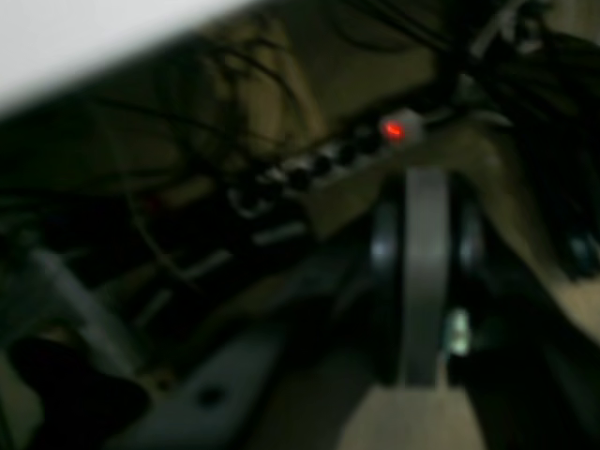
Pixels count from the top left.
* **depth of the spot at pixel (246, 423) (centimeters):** 6
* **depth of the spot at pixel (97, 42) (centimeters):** 9
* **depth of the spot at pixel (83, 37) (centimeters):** 9
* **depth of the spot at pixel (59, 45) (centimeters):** 9
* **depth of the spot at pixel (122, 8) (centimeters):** 9
